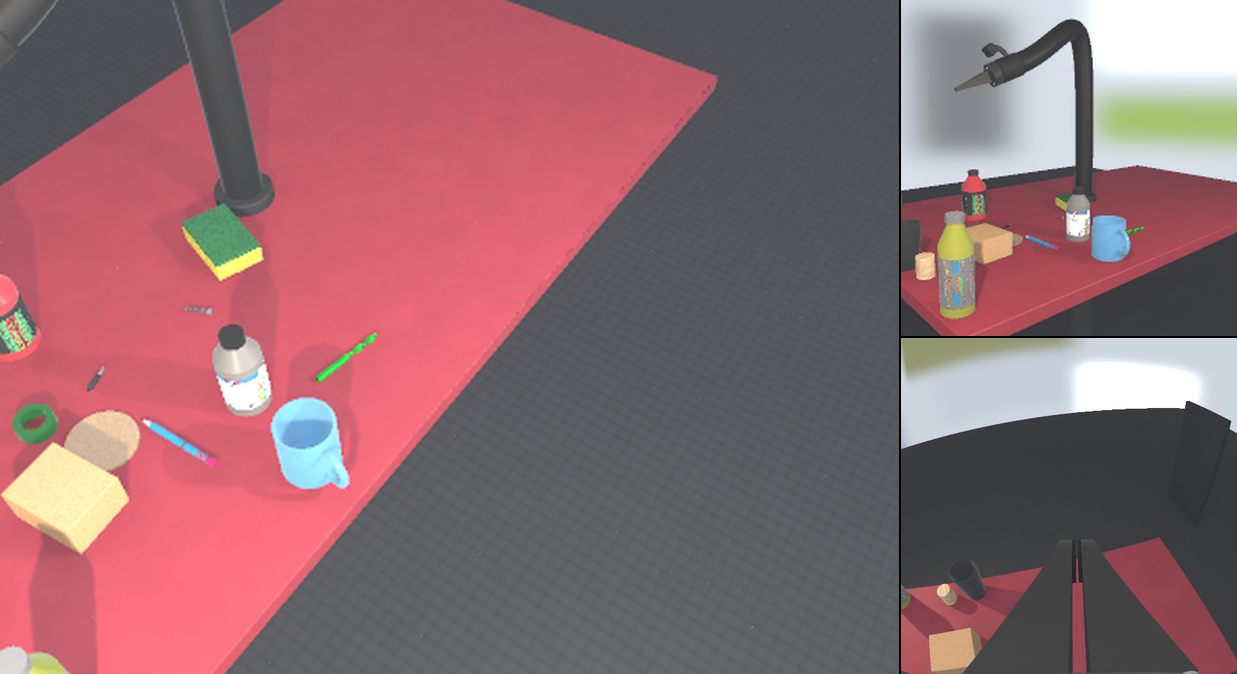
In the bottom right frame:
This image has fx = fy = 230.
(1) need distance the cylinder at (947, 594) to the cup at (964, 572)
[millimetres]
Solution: Just about 68 millimetres.
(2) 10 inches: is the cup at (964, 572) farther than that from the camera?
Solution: yes
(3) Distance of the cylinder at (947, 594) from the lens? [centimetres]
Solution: That's 43.9 centimetres.
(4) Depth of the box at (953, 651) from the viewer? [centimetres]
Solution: It's 33.2 centimetres away.
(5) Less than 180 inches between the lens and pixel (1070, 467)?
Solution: yes
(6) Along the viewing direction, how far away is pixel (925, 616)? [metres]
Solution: 0.431 metres from the camera.
